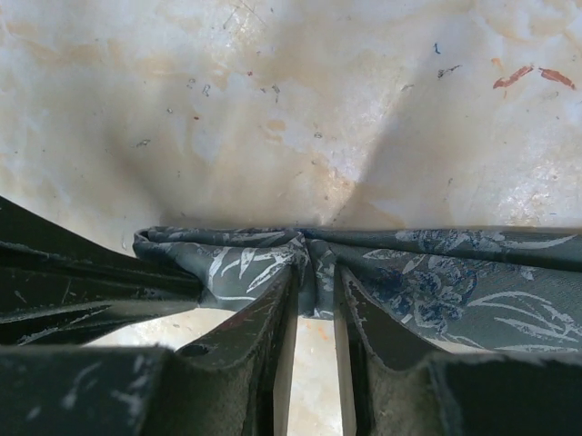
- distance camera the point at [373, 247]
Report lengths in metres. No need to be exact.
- The point at [373, 247] appears at a camera distance of 0.14 m.
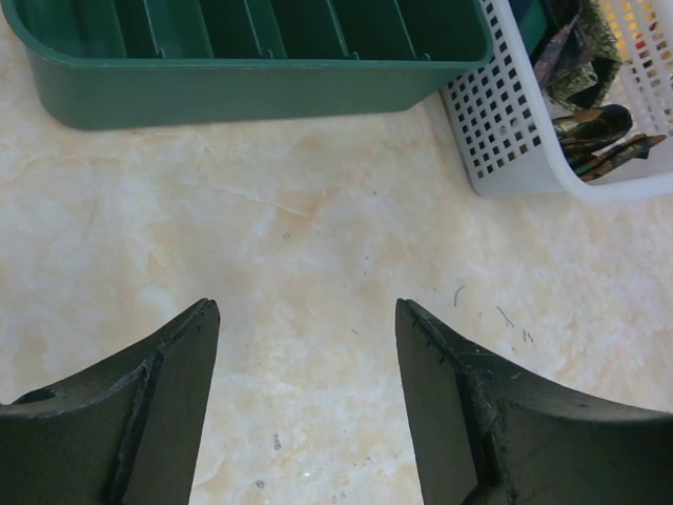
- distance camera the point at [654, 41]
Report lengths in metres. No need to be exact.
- The point at [654, 41] appears at a camera distance of 0.46 m.
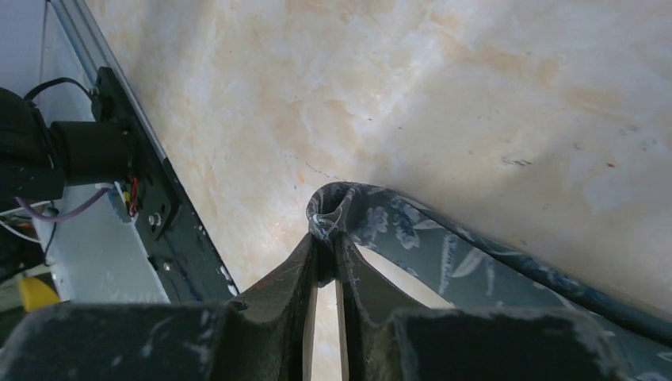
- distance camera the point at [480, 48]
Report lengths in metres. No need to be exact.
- The point at [480, 48] appears at a camera distance of 0.14 m.
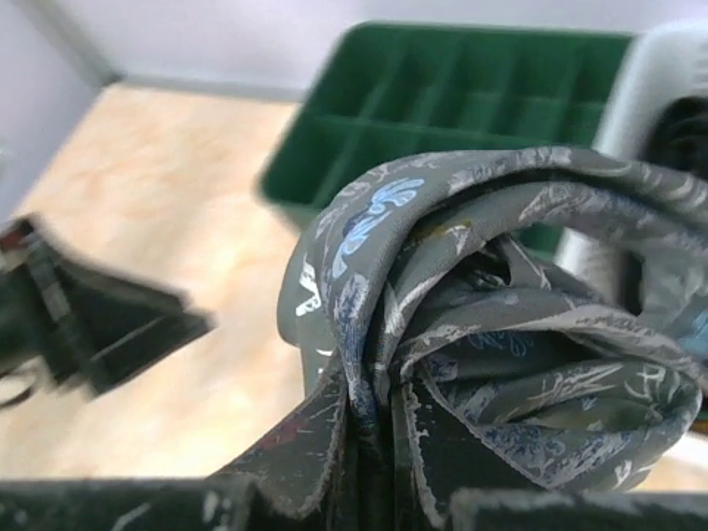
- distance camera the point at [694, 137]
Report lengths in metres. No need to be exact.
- The point at [694, 137] appears at a camera distance of 0.48 m.
